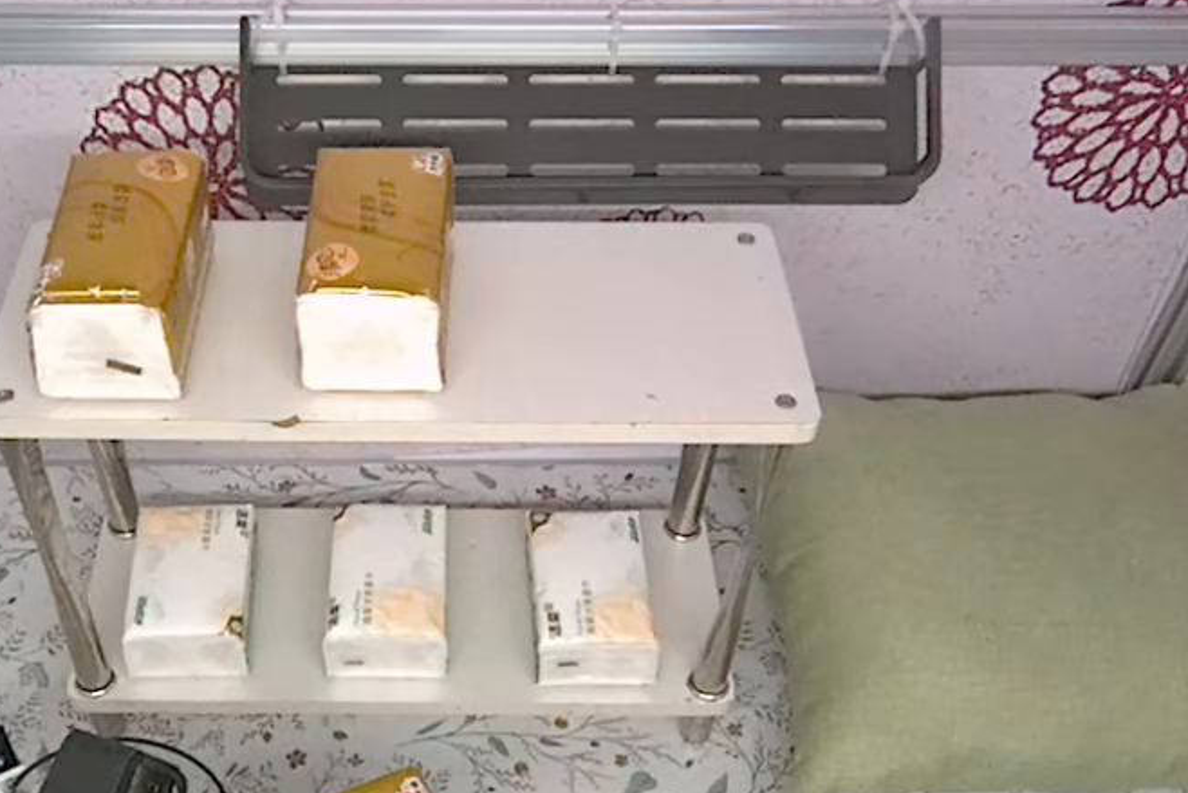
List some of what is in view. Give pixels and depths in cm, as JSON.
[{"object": "white two-tier shelf", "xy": [537, 533], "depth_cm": 103.9}, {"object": "green cushion", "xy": [1084, 593], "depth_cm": 97.4}]
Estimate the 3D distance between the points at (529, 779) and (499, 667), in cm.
9.2
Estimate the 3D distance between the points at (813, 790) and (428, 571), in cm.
32.0
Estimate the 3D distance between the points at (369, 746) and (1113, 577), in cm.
56.3
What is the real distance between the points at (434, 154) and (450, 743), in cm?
44.6
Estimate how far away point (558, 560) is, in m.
1.025
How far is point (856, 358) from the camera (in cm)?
119.3
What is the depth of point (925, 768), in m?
0.939
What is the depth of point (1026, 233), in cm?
112.2
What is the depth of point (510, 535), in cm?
106.2
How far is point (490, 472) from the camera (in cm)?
124.7
